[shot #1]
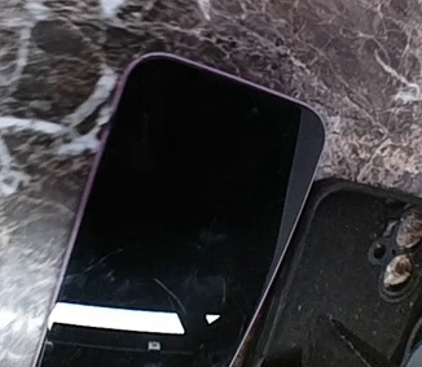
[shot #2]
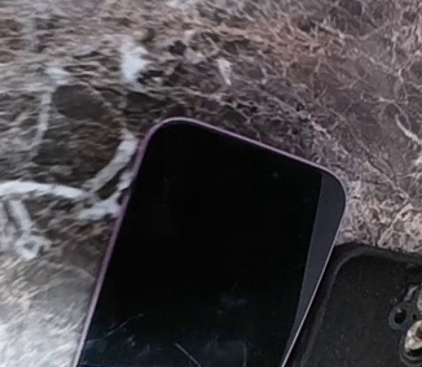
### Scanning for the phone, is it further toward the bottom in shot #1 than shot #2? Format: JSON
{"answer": "no"}

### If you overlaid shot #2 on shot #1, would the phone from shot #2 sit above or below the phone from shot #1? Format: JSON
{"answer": "below"}

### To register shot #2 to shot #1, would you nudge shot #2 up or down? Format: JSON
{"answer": "up"}

